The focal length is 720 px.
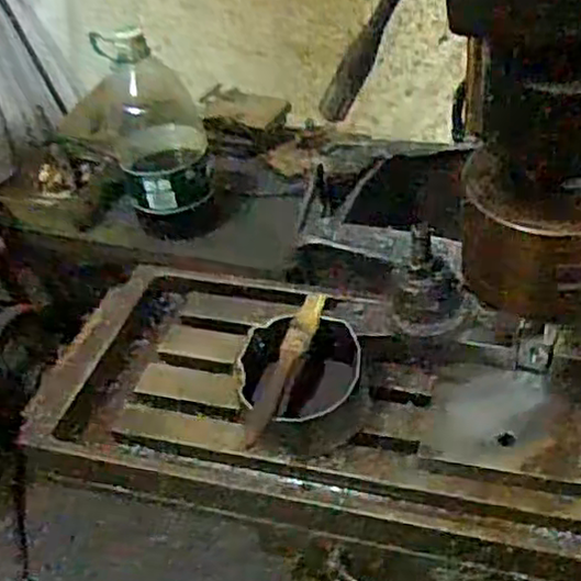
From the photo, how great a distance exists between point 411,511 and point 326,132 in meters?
1.221

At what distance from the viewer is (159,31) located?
1.964 meters

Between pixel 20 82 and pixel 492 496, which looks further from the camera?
pixel 20 82

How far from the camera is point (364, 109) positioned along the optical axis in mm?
1857

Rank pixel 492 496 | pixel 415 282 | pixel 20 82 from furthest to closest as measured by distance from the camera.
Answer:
pixel 20 82 > pixel 415 282 > pixel 492 496

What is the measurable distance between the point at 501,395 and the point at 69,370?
388 millimetres

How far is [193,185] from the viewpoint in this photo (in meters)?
1.517

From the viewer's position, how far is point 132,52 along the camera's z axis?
137.3 cm

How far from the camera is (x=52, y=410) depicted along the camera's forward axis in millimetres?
653

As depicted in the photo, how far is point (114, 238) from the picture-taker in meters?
1.522

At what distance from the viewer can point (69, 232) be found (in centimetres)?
153.2

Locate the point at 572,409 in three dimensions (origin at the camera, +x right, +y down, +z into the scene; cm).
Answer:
(22.1, 9.4, 54.1)

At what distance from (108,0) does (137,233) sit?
0.718m

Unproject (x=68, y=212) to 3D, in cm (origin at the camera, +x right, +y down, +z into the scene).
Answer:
(-42.9, -13.2, 153.4)

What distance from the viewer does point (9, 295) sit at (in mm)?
1860

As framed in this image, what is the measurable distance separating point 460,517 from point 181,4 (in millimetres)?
1644

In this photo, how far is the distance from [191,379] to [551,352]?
0.333 meters

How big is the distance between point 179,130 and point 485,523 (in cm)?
123.0

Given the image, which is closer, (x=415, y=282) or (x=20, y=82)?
(x=415, y=282)

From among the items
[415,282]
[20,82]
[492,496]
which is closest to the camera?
[492,496]

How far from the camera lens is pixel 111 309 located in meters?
0.748

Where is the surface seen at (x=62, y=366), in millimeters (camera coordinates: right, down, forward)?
(-207, 76, 683)
